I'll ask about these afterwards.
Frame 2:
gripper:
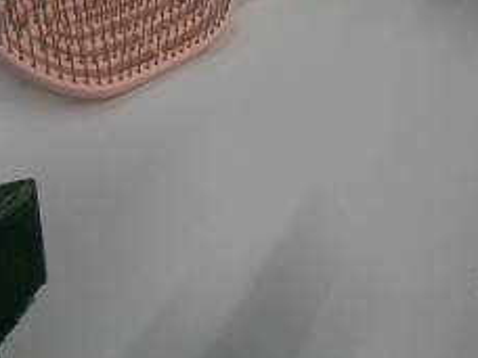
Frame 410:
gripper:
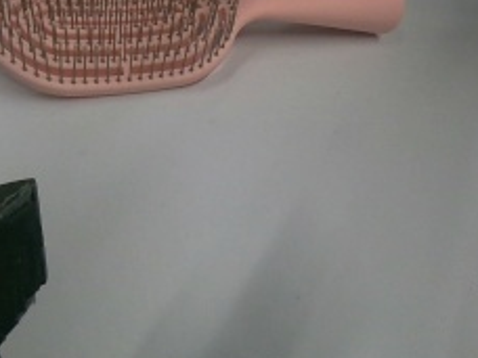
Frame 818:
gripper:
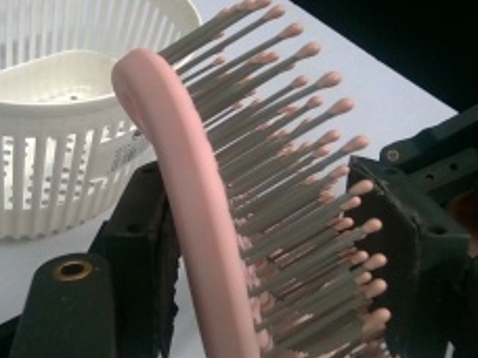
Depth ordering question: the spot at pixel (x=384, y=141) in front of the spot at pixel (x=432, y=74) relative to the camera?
Yes.
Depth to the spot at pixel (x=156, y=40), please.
28.0 cm.
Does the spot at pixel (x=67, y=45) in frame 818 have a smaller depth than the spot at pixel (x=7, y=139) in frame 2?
No.
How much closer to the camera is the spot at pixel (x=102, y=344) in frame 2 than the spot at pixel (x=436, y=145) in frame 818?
4.3 cm.
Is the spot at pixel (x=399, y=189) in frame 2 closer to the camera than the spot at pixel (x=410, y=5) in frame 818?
Yes.
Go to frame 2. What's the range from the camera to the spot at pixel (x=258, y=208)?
17.7 cm.
